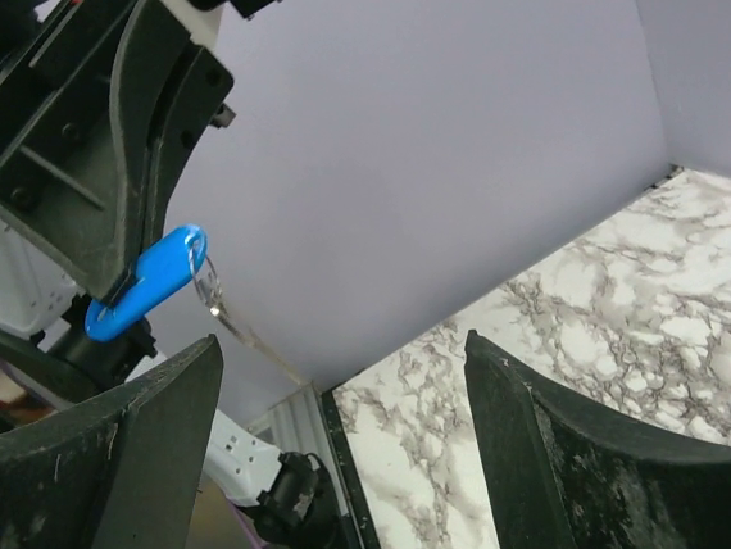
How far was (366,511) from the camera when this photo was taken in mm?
639

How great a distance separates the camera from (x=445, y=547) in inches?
21.76

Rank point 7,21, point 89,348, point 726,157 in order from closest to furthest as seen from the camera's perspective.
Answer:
point 7,21 < point 89,348 < point 726,157

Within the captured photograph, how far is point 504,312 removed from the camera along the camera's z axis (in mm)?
796

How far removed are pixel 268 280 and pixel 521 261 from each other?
0.444 metres

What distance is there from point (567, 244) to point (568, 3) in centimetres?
36.6

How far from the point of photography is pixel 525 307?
0.782 metres

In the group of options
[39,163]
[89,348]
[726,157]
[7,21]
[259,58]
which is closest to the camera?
[39,163]

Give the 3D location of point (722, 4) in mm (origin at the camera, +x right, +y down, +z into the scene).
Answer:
(459, -347, 649)

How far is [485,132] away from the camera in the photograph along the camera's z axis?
781mm

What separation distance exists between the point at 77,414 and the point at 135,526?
23 millimetres

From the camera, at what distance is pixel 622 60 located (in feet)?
2.609

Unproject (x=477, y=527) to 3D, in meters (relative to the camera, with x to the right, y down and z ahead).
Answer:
(0.125, 0.281, 0.552)

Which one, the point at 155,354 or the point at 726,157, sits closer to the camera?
the point at 155,354

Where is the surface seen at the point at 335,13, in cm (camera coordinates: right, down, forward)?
(-3.9, -33.8, 65.4)

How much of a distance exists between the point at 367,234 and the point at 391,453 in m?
0.330

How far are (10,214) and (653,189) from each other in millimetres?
918

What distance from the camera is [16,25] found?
23.0cm

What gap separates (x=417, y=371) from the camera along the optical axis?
0.790 meters

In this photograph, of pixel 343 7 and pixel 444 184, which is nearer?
pixel 343 7

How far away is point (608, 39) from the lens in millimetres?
774

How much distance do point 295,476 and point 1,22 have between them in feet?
1.592

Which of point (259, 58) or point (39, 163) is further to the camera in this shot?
point (259, 58)
